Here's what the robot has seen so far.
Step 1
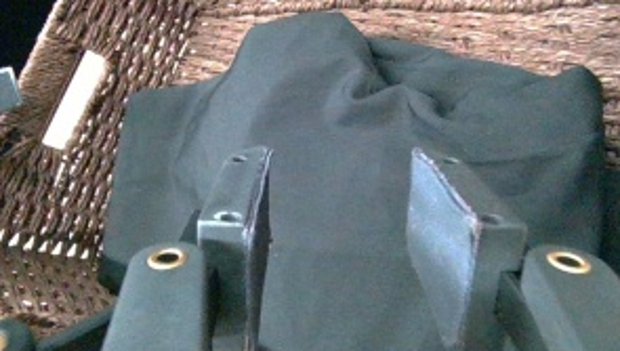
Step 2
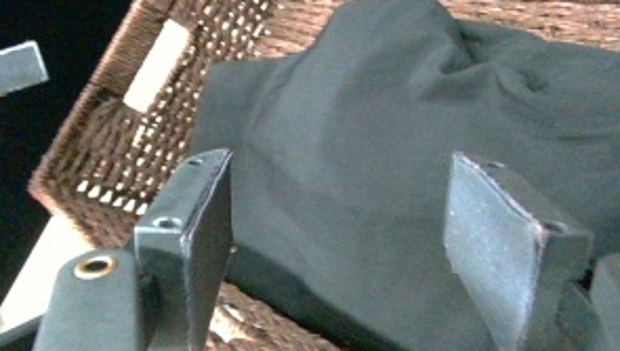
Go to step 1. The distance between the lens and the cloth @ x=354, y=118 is 22.2 cm.
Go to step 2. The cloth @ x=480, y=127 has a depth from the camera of 21.4 cm.
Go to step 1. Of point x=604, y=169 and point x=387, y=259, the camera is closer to point x=604, y=169.
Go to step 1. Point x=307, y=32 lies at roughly 23.5 cm from the camera.
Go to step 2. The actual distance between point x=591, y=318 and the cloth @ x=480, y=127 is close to 15.8 cm.
